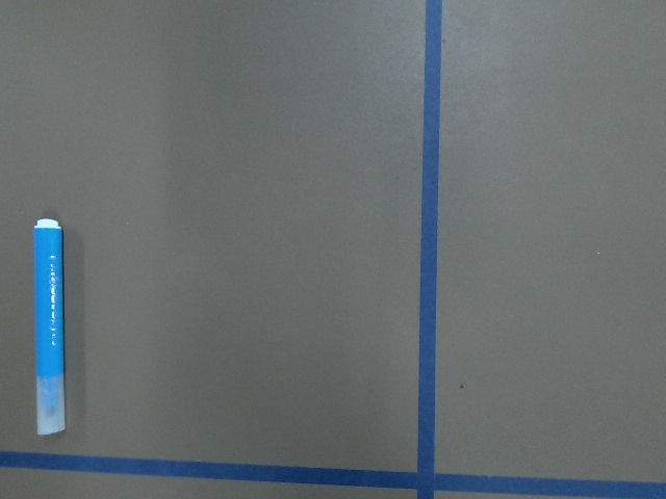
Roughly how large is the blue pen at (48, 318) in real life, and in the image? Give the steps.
True span ≈ 13.4 cm
Opposite edges: (47, 219), (51, 432)
Span in the image = √((51 − 47)² + (432 − 219)²) = 213 px
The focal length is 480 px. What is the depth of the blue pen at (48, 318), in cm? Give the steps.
Depth = focal length × true span / span in the image = 480 × 13.4 / 213 = 30.2 cm
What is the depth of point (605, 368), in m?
0.287
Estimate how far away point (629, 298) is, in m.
0.289
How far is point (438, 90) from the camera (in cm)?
30.3
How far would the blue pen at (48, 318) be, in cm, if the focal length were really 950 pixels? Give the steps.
Depth = focal length × true span / span in the image = 950 × 13.4 / 213 = 59.8 cm
